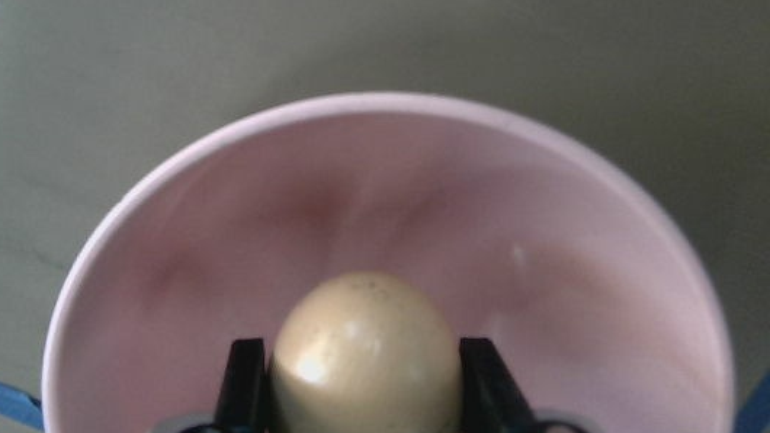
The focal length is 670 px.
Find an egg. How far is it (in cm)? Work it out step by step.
Position in the image: (365, 363)
Edge pixels: (270, 377), (461, 377)
Size in pixels = 461 - 270 = 191 px
Actual size ≈ 4.0 cm
Distance from the camera = focal length × actual size / size in pixels = 670 × 4.0 / 191 = 14.0 cm
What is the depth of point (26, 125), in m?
0.178
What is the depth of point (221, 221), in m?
0.160
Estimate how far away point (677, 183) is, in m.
0.173
